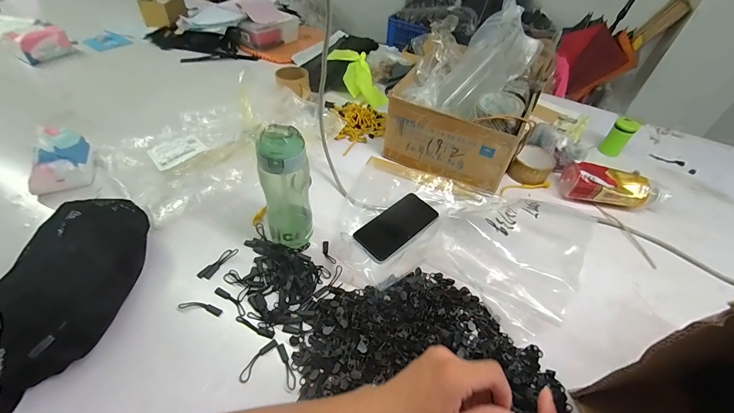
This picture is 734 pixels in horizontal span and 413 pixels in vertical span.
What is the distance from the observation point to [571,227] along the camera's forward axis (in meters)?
0.591

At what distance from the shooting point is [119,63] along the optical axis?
103.3cm

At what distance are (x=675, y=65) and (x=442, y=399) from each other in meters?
2.361

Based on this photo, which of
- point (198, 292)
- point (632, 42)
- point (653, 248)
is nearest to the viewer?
point (198, 292)

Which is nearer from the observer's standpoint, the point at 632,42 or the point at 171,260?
the point at 171,260

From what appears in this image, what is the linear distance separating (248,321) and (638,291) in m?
0.628

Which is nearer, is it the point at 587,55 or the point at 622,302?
the point at 622,302

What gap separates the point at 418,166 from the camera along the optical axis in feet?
2.292

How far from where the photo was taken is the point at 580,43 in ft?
5.489

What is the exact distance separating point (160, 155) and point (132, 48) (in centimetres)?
67.4

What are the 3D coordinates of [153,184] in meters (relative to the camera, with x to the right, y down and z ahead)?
(-0.392, -0.041, 0.604)

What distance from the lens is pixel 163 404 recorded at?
37.9 centimetres

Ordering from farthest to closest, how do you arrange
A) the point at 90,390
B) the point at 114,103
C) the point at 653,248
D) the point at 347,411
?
the point at 114,103 > the point at 653,248 > the point at 90,390 > the point at 347,411

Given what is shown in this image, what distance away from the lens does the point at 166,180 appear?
23.68 inches

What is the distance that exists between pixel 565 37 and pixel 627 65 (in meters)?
0.332

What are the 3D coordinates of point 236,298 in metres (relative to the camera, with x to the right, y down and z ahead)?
(-0.193, 0.136, 0.485)

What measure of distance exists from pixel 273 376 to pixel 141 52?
3.728 ft

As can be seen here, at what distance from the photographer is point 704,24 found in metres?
1.612

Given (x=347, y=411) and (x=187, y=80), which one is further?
(x=187, y=80)

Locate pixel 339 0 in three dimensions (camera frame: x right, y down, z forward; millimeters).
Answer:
(-189, -1442, 2298)

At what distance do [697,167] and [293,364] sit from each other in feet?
3.254

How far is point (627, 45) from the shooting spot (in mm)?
1575

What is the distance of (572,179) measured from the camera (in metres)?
0.667
